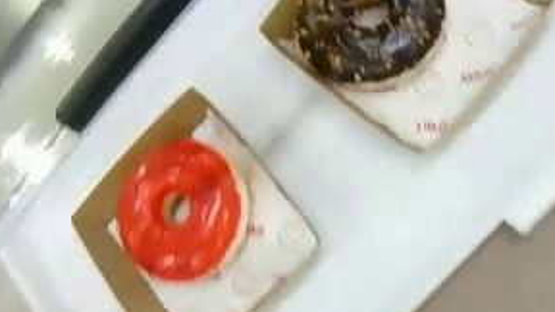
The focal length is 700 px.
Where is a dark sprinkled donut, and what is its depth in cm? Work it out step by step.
Position in the image: (369, 20)
Edges: (295, 15), (444, 15)
Apparent span = 444 - 295 = 149 px
True span ≈ 9.1 cm
Depth = focal length * true span / apparent span = 700 * 9.1 / 149 = 42.8 cm
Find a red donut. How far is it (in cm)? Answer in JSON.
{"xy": [184, 199], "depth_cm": 43.4}
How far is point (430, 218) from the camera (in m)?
0.413
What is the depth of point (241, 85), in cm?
45.4
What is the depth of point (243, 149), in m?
0.441
